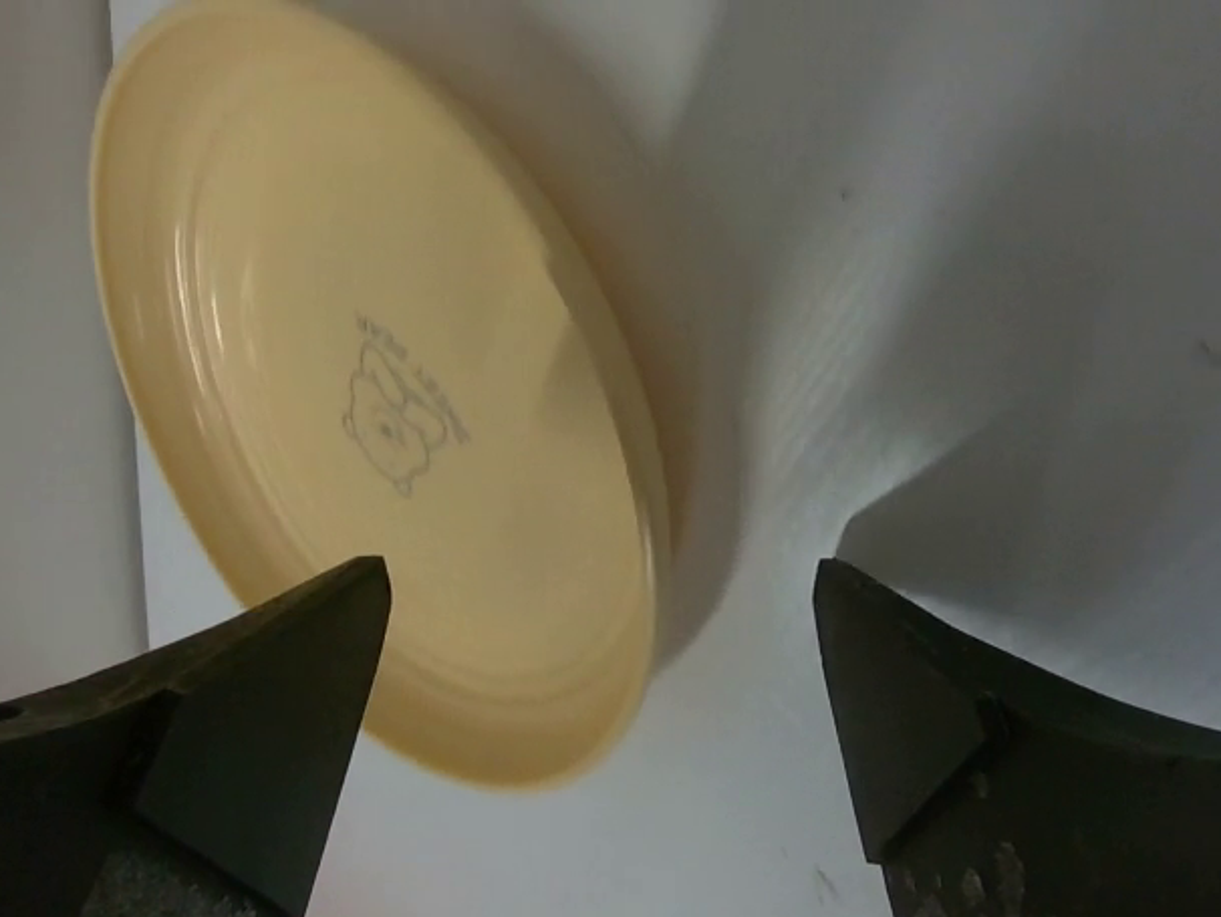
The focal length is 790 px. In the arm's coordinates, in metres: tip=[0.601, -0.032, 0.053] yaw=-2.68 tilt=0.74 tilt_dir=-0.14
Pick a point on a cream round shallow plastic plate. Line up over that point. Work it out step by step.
Cream round shallow plastic plate: pixel (371, 347)
Spot straight below the gripper: (647, 544)
Offset right in the image: about -0.092 m
Offset up in the image: about 0.022 m
Image right, in the arm's axes = (cos(yaw), sin(yaw)) = (cos(-2.68), sin(-2.68)) = (-0.895, -0.445)
Image up, in the arm's axes = (-sin(yaw), cos(yaw)) = (0.445, -0.895)
Move = offset right * image right + offset up * image up = -0.092 * (-0.895, -0.445) + 0.022 * (0.445, -0.895) = (0.092, 0.021) m
Goal = tip + move = (0.601, -0.032) + (0.092, 0.021) = (0.693, -0.011) m
Length of the move = sqrt(0.092^2 + 0.021^2) = 0.094 m
Already lined up (within 0.02 m)? 0.094 >= 0.02, so no
